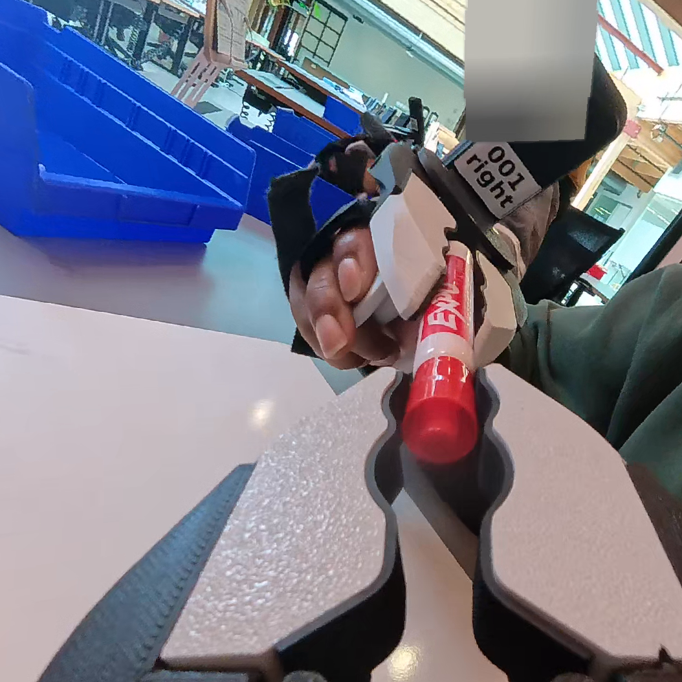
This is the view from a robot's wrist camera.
**Question:** How far back from the lens is the spot at pixel 216,363?
[1] 55.3 cm [2] 38.3 cm
**Answer:** [2]

**Question:** The spot at pixel 273,328 from the spot at pixel 115,604, distance?
[1] 18.6 cm [2] 40.7 cm
**Answer:** [2]

**Question:** As seen in the photo, which lies farther from the camera: the spot at pixel 79,306 or the spot at pixel 273,328?
[1] the spot at pixel 79,306 [2] the spot at pixel 273,328
**Answer:** [2]

**Question:** Which object has the greater depth, the spot at pixel 488,385 or the spot at pixel 115,604?
[1] the spot at pixel 488,385 [2] the spot at pixel 115,604
**Answer:** [1]

**Question:** What is the distance between the spot at pixel 224,557 and the spot at pixel 488,385, measured point to point?
[1] 4.0 cm [2] 6.5 cm
**Answer:** [2]

**Question:** Where along the depth axis is the spot at pixel 47,556, counting from the camera?
[1] 121.3 cm [2] 67.7 cm [3] 37.8 cm [4] 21.1 cm
**Answer:** [4]

**Question:** How far do you reckon the spot at pixel 79,306 is from the spot at pixel 47,556?
[1] 20.1 cm [2] 36.3 cm
**Answer:** [1]

